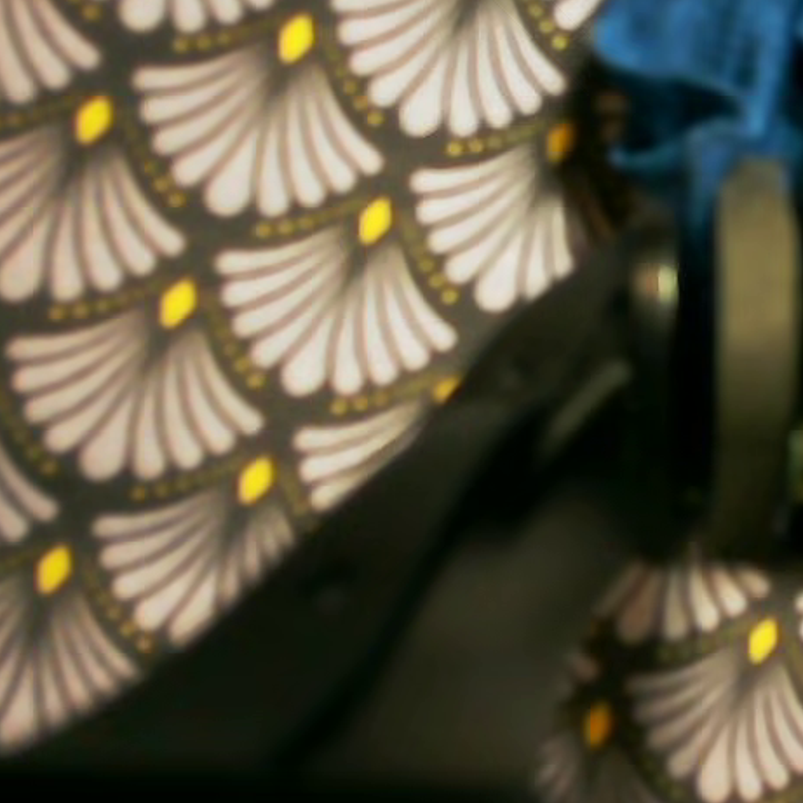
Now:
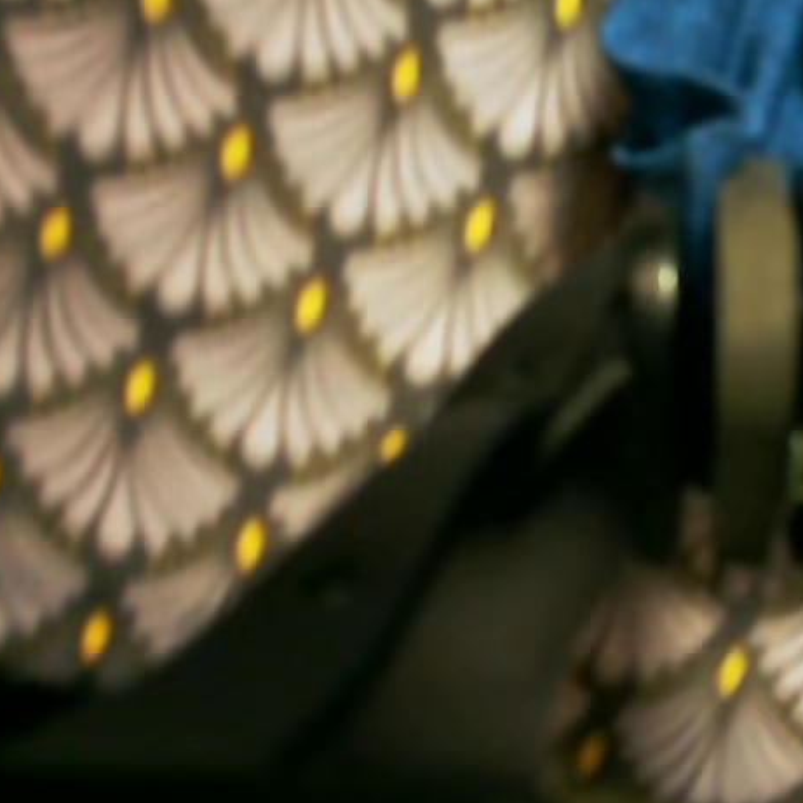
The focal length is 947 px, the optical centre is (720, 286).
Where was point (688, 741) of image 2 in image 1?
out of view
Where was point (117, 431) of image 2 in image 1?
[33, 598]
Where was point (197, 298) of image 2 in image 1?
[129, 453]
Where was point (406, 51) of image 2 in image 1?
[377, 184]
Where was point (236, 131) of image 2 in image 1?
[180, 268]
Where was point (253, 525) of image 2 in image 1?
hidden
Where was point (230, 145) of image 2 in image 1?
[173, 283]
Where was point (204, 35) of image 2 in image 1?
[148, 159]
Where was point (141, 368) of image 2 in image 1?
[63, 529]
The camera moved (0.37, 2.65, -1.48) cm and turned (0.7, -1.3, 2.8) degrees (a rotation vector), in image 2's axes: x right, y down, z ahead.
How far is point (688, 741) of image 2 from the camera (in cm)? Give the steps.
Match in image 1: out of view, so can't triangulate
Depth: about 15.3 cm
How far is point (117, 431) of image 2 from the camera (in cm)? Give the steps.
Match in image 1: (33, 598)
Lens distortion: small
Without the rotation = (33, 598) rotated by (-0.7, 1.3, -2.8) degrees = (78, 638)
Shift in y = 638 - 431 = 207 px
Pixels from centre = 638 - 286 = 352 px
Depth = (focal length * move down - pixels from centre * move ahead) / shift = (947 * 2.65 - 352 * (-1.48)) / 207 = (2509.55 - (-520.96)) / 207 = 3030.51 / 207 = 14.6 cm
